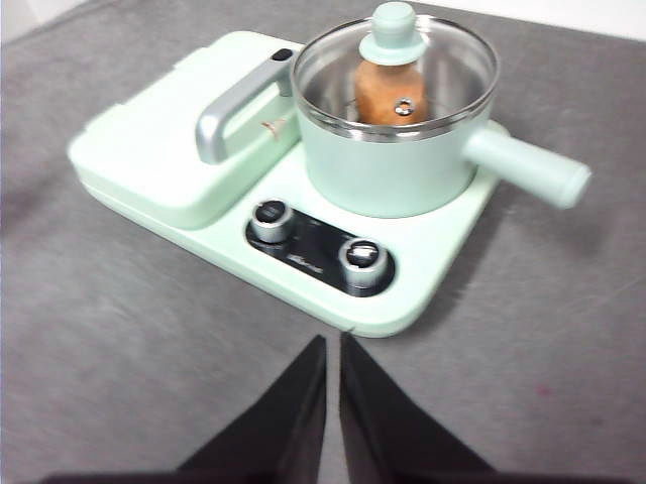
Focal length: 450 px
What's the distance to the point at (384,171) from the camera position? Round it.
The camera is 13 in from the point at (384,171).
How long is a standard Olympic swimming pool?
A standard Olympic swimming pool is 50 metres long.
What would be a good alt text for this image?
Mint green countertop cooker with a glass-lidded pot on a dark grey surface.
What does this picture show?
It shows a light green cooking appliance with two knobs and a covered pot, seen from above a dark gripper.
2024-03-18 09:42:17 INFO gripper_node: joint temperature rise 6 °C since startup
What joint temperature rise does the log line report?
The log reports a joint temperature rise of 6 °C.
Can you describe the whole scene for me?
A pale mint green cooking appliance sits on a dark grey surface, with a lidded pot on one side and a flat section with a silver handle on the other. Through the pot's clear lid, a rounded orange-brown item can be seen. Two control knobs are set in a black panel at the front, and the dark tips of a gripper show at the bottom of the picture.
